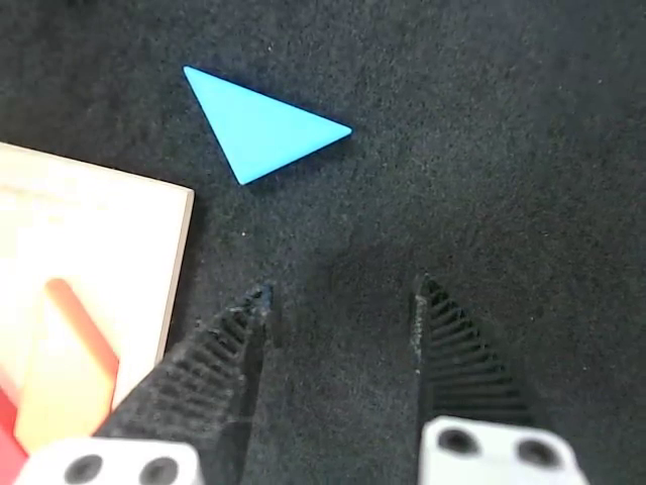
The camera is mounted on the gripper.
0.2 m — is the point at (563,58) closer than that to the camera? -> Yes
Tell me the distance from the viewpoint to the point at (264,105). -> 0.123 m
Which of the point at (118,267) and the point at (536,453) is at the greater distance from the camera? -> The point at (118,267)
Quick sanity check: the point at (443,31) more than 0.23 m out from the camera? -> No
